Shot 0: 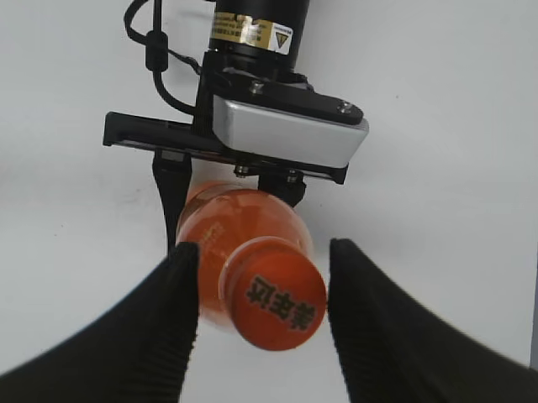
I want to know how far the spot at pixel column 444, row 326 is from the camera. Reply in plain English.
It's roughly 7.8 cm from the lens.

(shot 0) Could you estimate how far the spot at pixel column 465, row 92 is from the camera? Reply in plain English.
45.7 cm from the camera.

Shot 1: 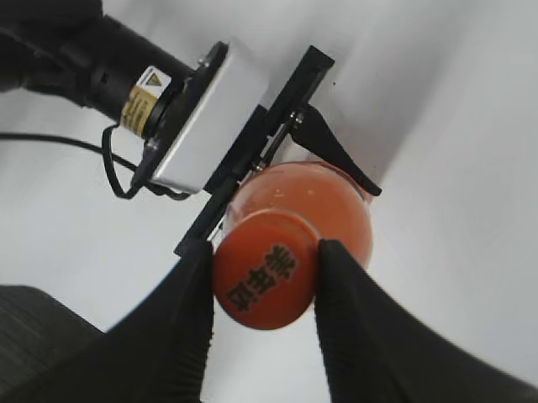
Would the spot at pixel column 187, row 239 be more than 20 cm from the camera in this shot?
Yes

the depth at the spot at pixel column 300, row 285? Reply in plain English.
Maybe 11.3 cm.

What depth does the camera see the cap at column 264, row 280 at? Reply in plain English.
11.4 cm, roughly.

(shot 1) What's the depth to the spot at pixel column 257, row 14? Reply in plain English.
38.7 cm from the camera.

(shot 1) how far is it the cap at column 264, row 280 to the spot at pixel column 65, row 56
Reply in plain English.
My estimate is 22.9 cm.

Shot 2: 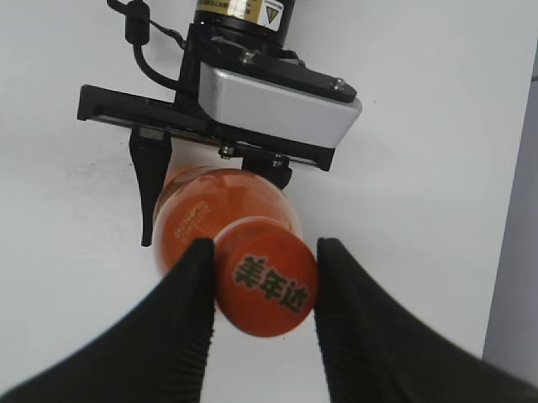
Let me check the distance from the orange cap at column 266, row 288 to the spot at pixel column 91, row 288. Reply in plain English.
About 30.5 cm.

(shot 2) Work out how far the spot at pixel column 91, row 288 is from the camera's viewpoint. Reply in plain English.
Estimated at 36.2 cm.

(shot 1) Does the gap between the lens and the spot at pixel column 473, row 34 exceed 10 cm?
Yes

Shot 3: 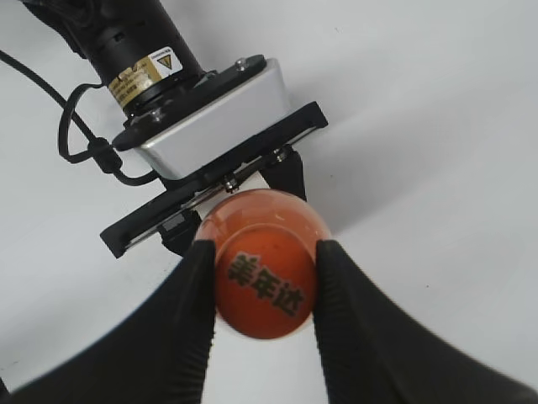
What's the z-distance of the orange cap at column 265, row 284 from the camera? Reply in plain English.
The camera is 10.9 cm from the orange cap at column 265, row 284.

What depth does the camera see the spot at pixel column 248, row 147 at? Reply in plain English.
Approximately 29.2 cm.

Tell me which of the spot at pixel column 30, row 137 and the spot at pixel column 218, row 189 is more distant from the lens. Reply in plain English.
The spot at pixel column 30, row 137 sits farther back.

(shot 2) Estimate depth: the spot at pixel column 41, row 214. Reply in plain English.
Depth: 34.7 cm.

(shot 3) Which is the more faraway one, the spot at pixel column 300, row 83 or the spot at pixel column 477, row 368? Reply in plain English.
Farther: the spot at pixel column 300, row 83

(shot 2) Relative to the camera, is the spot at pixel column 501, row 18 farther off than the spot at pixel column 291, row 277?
Yes

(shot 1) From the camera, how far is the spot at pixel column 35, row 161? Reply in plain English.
44.1 cm, roughly.

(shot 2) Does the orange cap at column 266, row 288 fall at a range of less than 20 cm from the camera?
Yes

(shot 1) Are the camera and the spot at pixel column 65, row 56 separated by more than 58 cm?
No

